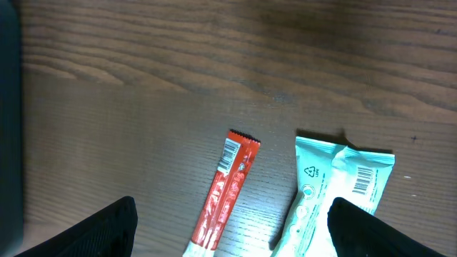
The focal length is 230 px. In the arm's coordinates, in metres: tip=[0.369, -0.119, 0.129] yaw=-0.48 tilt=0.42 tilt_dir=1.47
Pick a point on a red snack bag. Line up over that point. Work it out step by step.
Red snack bag: at (241, 145)
Where the gripper would land: (250, 154)
Offset right in the image ≈ -0.010 m
Offset up in the image ≈ 0.008 m
Image right, in the arm's axes = (cos(yaw), sin(yaw)) = (cos(-0.48), sin(-0.48)) = (0.887, -0.462)
Image up, in the arm's axes = (-sin(yaw), cos(yaw)) = (0.462, 0.887)
Move = offset right × image right + offset up × image up = -0.010 × (0.887, -0.462) + 0.008 × (0.462, 0.887) = (-0.005, 0.012) m
Goal = tip + move = (0.369, -0.119) + (-0.005, 0.012) = (0.364, -0.107) m
Length of the move = √((-0.005)² + 0.012²) = 0.013 m
Lined up before the move (within 0.02 m)? 0.013 < 0.02, so yes
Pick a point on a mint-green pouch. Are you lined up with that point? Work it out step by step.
Mint-green pouch: at (343, 172)
Where the gripper would land: (250, 154)
Offset right in the image ≈ 0.080 m
Offset up in the image ≈ -0.008 m
Image right, in the arm's axes = (cos(yaw), sin(yaw)) = (cos(-0.48), sin(-0.48)) = (0.887, -0.462)
Image up, in the arm's axes = (-sin(yaw), cos(yaw)) = (0.462, 0.887)
Move = offset right × image right + offset up × image up = 0.080 × (0.887, -0.462) + (-0.008) × (0.462, 0.887) = (0.067, -0.044) m
Goal = tip + move = (0.369, -0.119) + (0.067, -0.044) = (0.436, -0.163) m
Length of the move = √(0.067² + (-0.044)²) = 0.080 m
Lined up (within 0.02 m)? 0.080 ≥ 0.02, so no
